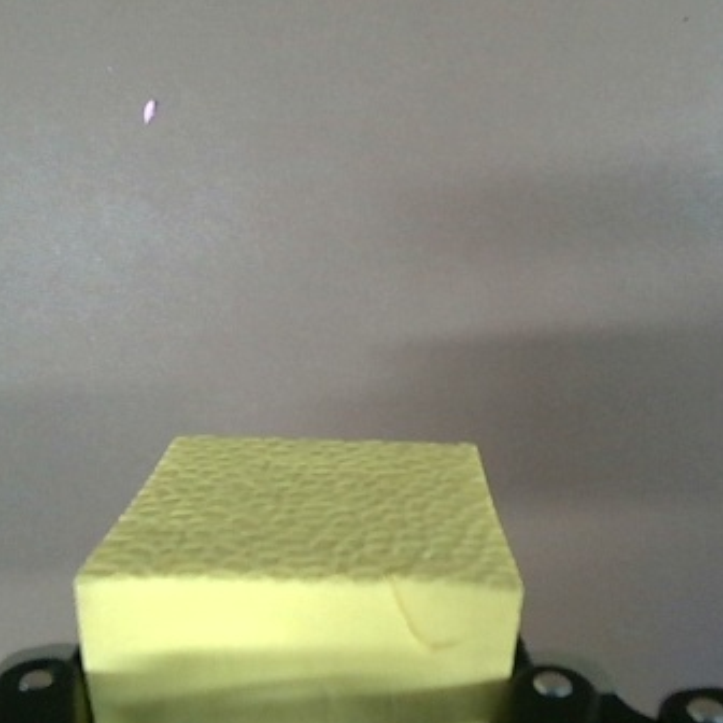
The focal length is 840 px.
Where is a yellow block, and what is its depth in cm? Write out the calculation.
Position in the image: (298, 603)
Edge pixels: (80, 630), (517, 630)
Size in the image = 517 − 80 = 437 px
Physical size ≈ 5.7 cm
Distance = focal length × physical size / size in the image = 840 × 5.7 / 437 = 11.0 cm
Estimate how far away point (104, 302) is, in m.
0.33
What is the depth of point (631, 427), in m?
0.34
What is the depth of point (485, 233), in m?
0.33
